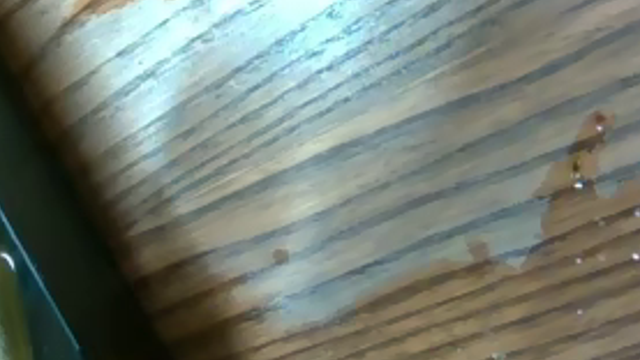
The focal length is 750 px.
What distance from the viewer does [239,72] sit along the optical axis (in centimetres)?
16.5

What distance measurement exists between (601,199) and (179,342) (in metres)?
0.10

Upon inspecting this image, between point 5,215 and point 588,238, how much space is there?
120 mm

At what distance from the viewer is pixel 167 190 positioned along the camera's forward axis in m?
0.17

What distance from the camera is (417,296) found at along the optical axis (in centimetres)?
17.5

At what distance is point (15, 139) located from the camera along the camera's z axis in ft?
0.50

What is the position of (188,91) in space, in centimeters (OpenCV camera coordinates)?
(-3.0, -2.0, 16.8)

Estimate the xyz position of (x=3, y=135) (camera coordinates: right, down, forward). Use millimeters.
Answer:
(-66, -10, 149)

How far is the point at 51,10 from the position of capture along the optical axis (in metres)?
0.17

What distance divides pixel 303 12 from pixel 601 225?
7.7 centimetres

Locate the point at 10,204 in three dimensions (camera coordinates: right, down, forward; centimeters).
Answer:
(-6.1, 0.5, 14.0)

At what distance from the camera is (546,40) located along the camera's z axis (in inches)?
6.24

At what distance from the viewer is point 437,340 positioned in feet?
0.58

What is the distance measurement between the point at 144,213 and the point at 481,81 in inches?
3.20

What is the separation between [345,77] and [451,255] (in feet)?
0.15

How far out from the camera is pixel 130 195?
0.18m

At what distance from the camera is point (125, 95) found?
0.17 m
